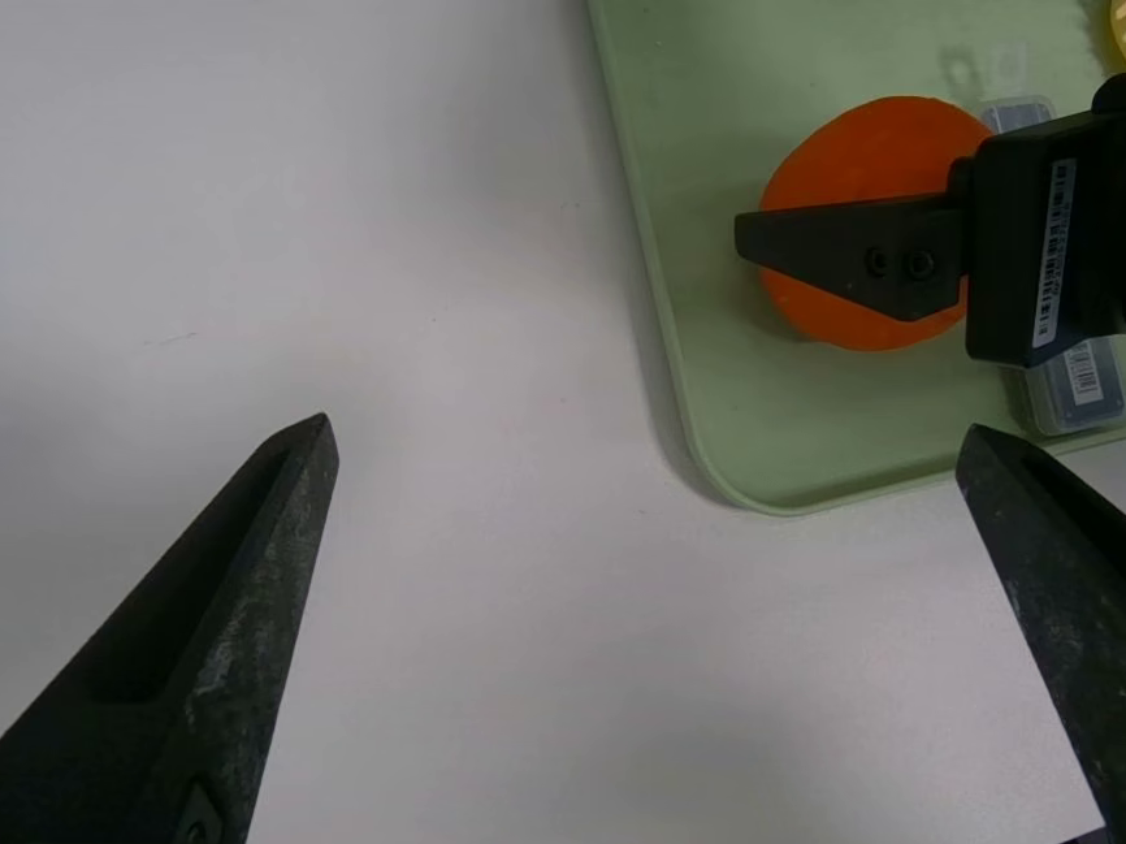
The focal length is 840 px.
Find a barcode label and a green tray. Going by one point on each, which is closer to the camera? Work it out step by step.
Barcode label: pixel (1064, 171), depth: about 17.7 cm
Green tray: pixel (826, 424), depth: about 29.4 cm
Depths: 17.7 < 29.4
Answer: barcode label
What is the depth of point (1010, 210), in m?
0.180
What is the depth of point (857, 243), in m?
0.203
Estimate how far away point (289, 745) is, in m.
0.247
